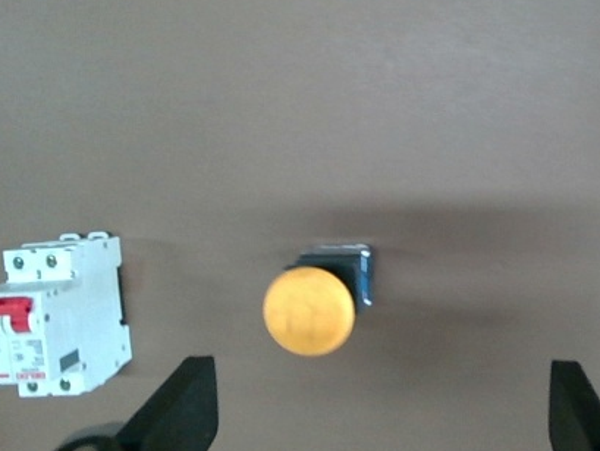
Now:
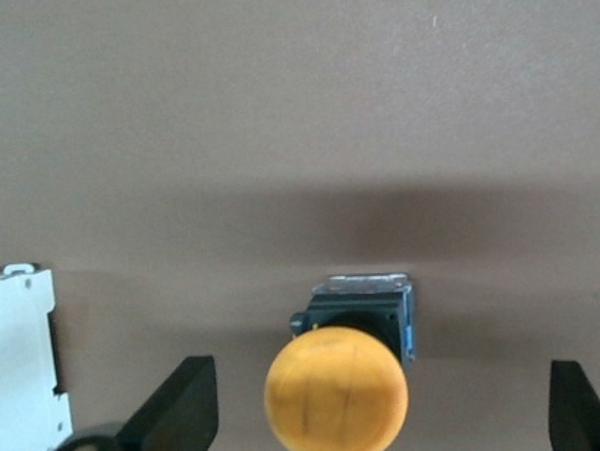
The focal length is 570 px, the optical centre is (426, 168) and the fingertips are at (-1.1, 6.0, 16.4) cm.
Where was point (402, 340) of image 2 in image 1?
[358, 283]
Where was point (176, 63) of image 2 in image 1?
[210, 94]
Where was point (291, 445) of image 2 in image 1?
[280, 340]
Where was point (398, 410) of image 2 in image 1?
[346, 319]
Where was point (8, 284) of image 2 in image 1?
[93, 244]
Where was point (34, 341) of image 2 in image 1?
[108, 285]
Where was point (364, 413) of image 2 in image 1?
[325, 320]
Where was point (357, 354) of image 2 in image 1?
[321, 283]
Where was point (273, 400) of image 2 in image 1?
[269, 310]
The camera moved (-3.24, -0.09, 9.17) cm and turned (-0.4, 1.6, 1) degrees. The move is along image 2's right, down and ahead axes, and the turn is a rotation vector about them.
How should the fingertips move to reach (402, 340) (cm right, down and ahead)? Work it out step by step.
Same point in image 1: (358, 283)
Lens distortion: small
With the camera's turn undone = (358, 283) rotated by (0.4, -1.6, -1) degrees = (344, 281)
Shift in y = 281 − 340 = -59 px
Pixels from centre = 281 − 168 = 113 px
Depth = (focal length × move down − pixels from centre × move ahead) ÷ shift = (570 × (-0.09) − 113 × 9.17) ÷ (-59) = (-51.3 − 1036.21) ÷ (-59) = -1087.51 ÷ (-59) = 18.4 cm
Right of the camera = (x − centre x) × depth ÷ focal length = (402 − 426) × 18.4 ÷ 570 = -0.8 cm
Down from the camera = (y − centre y) × depth ÷ focal length = (340 − 168) × 18.4 ÷ 570 = 5.6 cm
From the fingertips = (right, down, depth) − fingertips = (-0.8, 5.6, 18.4) − (-1.1, 6.0, 16.4) = (0.3, -0.4, 2.0) cm
Between the fingers? no
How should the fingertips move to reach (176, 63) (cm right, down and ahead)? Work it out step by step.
Same point in image 1: (210, 94)
Lens distortion: small
With the camera's turn undone = (210, 94) rotated by (0.4, -1.6, -1) degrees = (190, 93)
Shift in y = 93 − 63 = 30 px
Pixels from centre = 93 − 168 = -75 px
Depth = (focal length × move down − pixels from centre × move ahead) ÷ shift = (570 × (-0.09) − (-75) × 9.17) ÷ 30 = (-51.3 − (-687.75)) ÷ 30 = 636.45 ÷ 30 = 21.2 cm
Right of the camera = (x − centre x) × depth ÷ focal length = (176 − 426) × 21.2 ÷ 570 = -9.3 cm
Down from the camera = (y − centre y) × depth ÷ focal length = (63 − 168) × 21.2 ÷ 570 = -3.9 cm
From the fingertips = (right, down, depth) − fingertips = (-9.3, -3.9, 21.2) − (-1.1, 6.0, 16.4) = (-8.2, -9.9, 4.8) cm
Between the fingers? no
